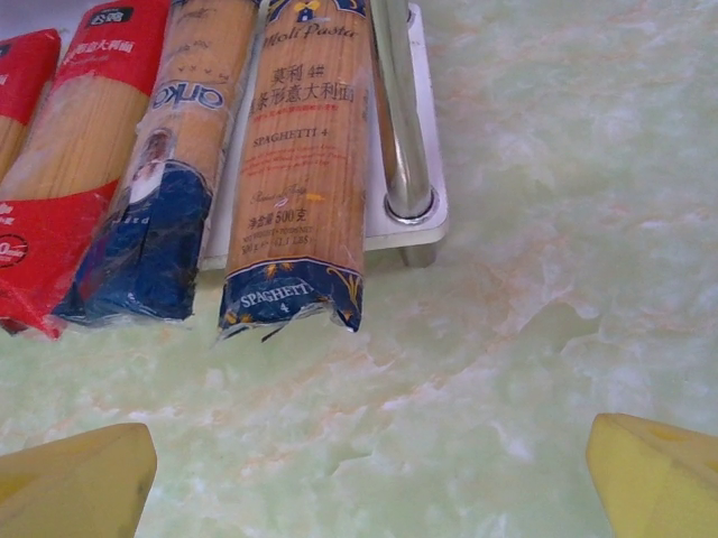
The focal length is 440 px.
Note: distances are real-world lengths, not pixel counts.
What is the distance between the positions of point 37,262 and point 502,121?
1.079 feet

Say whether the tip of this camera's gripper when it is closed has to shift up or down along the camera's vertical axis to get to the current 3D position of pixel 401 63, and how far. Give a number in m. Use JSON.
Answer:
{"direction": "up", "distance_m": 0.110}

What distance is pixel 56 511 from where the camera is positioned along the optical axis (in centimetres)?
6.6

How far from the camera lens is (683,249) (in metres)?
0.273

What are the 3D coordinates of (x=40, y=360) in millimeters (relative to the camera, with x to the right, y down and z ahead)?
(-248, 70, 333)

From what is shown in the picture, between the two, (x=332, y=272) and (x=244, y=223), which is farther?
(x=244, y=223)

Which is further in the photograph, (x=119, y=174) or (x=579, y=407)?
(x=119, y=174)

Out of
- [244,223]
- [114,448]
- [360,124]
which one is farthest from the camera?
[360,124]

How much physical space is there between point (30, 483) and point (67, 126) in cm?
29.5

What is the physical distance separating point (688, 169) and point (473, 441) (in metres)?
0.234

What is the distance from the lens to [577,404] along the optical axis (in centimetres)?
24.9

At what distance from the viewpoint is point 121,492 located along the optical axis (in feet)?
0.271

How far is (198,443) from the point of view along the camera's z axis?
0.928ft

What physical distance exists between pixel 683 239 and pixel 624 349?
86mm

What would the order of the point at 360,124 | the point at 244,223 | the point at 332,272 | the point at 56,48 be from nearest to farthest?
1. the point at 332,272
2. the point at 244,223
3. the point at 360,124
4. the point at 56,48

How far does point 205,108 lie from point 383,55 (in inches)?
6.73

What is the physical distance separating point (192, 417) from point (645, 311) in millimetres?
296

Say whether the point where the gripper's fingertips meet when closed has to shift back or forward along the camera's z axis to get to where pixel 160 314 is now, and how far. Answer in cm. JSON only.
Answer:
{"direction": "forward", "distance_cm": 12.4}

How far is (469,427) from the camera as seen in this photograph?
0.255 metres

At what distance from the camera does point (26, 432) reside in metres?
0.310

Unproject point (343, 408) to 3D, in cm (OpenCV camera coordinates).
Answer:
(-1.2, 8.7, 27.4)

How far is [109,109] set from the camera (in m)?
0.301

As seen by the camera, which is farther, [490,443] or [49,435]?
[49,435]

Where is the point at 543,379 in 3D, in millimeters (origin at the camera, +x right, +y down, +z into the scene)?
(108, 65, 258)

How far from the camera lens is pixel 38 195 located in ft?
0.853

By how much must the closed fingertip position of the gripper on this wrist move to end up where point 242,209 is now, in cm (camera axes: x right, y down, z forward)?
(-6.7, -7.0, 14.7)

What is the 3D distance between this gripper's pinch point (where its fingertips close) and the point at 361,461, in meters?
0.183
